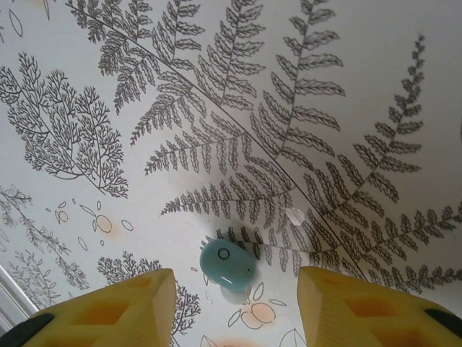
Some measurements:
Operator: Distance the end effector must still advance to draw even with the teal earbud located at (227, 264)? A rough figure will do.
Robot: Approx. 1 cm.
